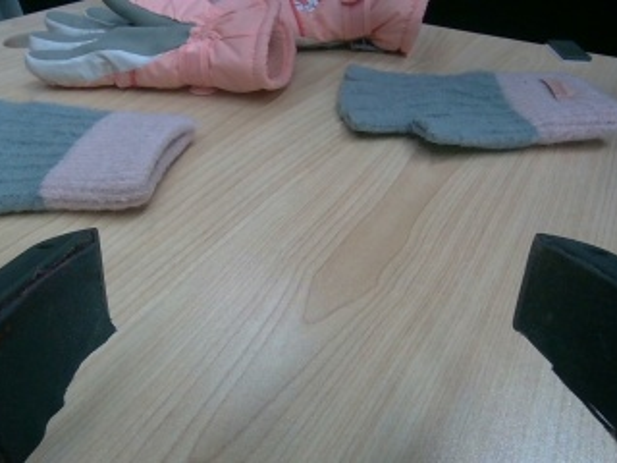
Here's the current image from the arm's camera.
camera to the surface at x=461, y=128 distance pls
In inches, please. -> 9.5 in.
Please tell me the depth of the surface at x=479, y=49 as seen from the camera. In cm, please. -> 37.7 cm.
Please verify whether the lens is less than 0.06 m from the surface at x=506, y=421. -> No.
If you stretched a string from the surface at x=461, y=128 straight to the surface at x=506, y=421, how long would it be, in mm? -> 163 mm.
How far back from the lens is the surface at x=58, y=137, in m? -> 0.225 m.
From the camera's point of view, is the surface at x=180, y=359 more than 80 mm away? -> Yes.
